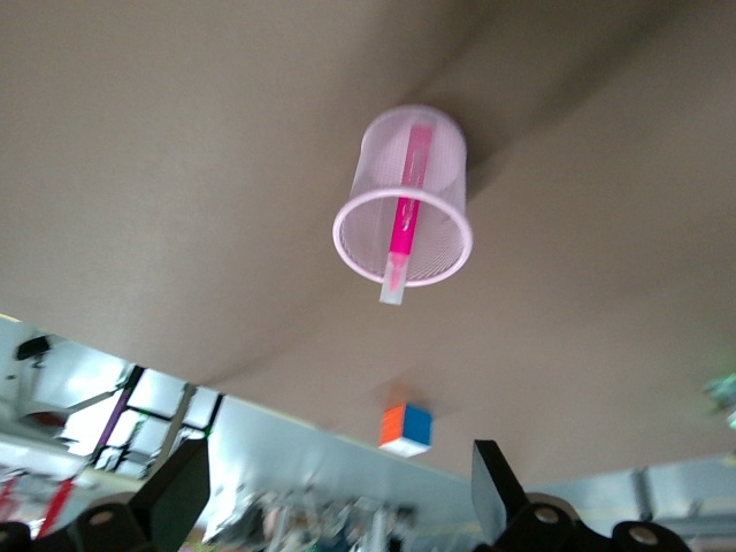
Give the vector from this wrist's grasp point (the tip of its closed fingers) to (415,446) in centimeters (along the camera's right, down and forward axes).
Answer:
(8.0, 19.8, 53.5)

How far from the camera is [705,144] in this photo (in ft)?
1.00

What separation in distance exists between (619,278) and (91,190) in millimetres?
508

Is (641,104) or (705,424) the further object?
(705,424)

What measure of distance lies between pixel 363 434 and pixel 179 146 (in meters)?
0.66

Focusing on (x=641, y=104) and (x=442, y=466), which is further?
(x=442, y=466)

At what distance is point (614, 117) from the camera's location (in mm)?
298

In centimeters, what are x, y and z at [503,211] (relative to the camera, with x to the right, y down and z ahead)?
(11.1, -5.9, 37.5)

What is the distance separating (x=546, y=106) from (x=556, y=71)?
24 millimetres

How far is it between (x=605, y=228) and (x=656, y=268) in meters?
0.08

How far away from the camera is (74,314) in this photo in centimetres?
62.1

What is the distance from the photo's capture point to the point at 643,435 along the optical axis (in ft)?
2.32

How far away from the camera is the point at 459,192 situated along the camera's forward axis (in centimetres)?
27.3

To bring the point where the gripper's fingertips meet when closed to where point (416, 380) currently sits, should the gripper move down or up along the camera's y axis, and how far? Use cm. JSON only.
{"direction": "down", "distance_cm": 8.2}

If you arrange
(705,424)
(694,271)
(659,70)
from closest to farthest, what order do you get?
(659,70) < (694,271) < (705,424)

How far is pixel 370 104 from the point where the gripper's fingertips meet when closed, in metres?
0.24

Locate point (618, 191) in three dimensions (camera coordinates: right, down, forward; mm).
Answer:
(192, -70, 345)

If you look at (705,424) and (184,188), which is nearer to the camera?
(184,188)

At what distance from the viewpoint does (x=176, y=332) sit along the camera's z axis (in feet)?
2.05

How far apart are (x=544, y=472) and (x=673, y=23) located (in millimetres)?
884

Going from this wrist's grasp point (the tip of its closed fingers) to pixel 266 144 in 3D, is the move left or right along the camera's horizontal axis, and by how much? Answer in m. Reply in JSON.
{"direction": "left", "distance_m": 0.073}

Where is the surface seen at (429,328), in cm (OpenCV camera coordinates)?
(6.9, 5.7, 53.5)

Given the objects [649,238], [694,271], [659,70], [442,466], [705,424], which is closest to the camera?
[659,70]

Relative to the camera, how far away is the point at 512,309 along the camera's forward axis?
48.4 centimetres

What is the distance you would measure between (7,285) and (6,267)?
51 mm

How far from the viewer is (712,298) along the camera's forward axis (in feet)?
1.41

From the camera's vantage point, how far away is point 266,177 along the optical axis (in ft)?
1.24
